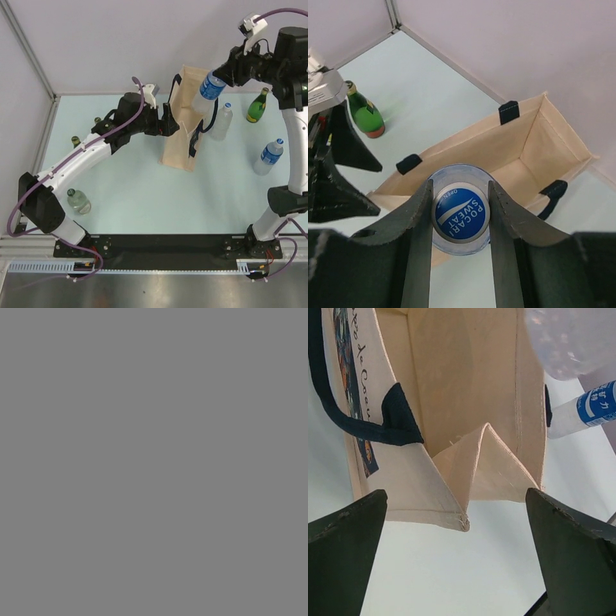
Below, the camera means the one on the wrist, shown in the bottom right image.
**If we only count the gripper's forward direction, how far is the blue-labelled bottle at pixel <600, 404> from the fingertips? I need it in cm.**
26.3 cm

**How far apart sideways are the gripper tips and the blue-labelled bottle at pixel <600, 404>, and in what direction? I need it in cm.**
Right: 24.3 cm

